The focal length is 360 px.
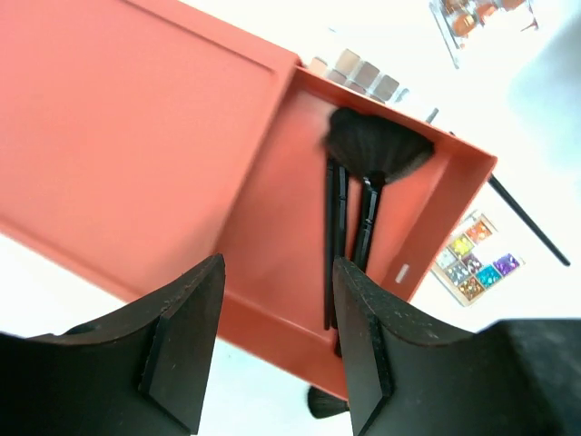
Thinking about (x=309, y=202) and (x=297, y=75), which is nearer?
(x=297, y=75)

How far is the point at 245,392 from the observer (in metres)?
0.40

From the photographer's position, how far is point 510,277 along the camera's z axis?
13.17 inches

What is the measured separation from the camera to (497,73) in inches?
12.08

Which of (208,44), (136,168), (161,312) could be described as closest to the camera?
(161,312)

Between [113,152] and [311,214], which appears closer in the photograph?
[113,152]

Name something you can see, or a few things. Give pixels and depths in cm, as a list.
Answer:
- neutral-toned palette [364,74]: 32.1 cm

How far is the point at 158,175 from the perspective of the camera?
218mm

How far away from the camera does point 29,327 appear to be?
0.43m

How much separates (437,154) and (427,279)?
0.459 feet

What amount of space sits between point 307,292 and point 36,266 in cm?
33.8

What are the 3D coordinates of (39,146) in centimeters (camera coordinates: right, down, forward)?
(-16.3, -4.6, 22.6)

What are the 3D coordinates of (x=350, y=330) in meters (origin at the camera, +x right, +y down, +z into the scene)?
(0.018, 0.034, 0.110)

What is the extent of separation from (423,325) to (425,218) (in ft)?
0.64

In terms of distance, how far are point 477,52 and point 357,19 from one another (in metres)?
0.11

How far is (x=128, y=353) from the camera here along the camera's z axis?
0.07 meters

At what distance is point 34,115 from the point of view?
223 millimetres

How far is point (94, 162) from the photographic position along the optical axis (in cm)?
22.2
